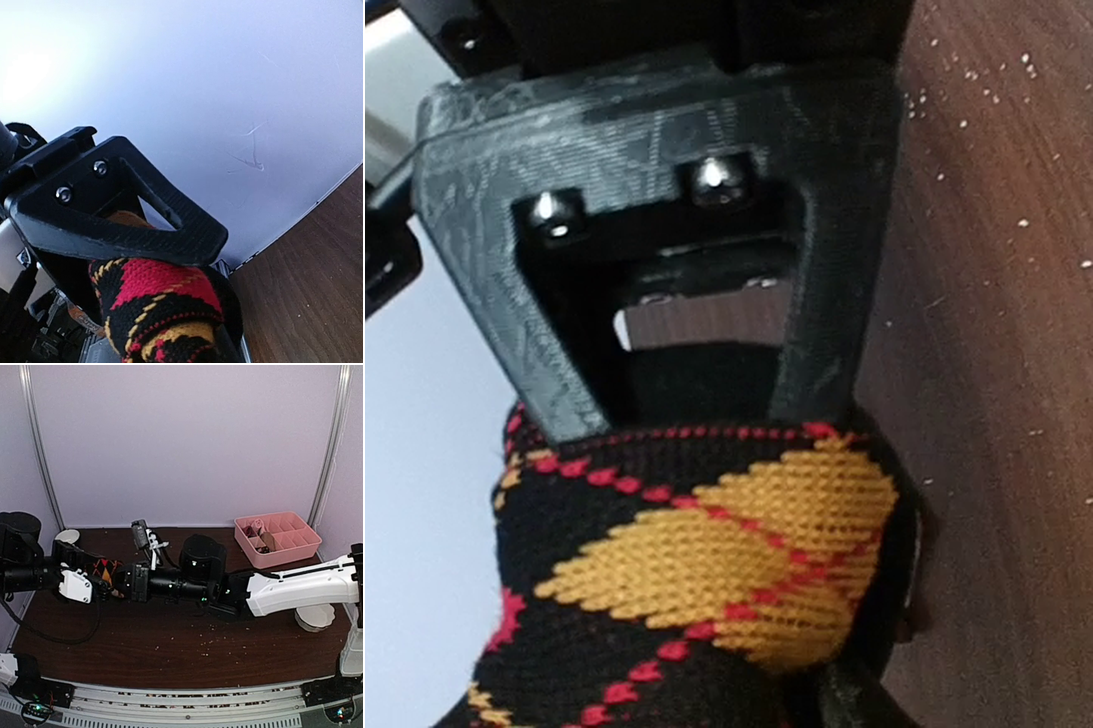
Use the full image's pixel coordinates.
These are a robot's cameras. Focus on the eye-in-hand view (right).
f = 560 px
[request] To line the tool tip up with the black argyle sock seen at [705, 562], do you move up or down in the image?
[reply] Up.
[request] How far do I shift left or right to line up with the black argyle sock seen at [705, 562]?
[reply] Right 0.3 centimeters.
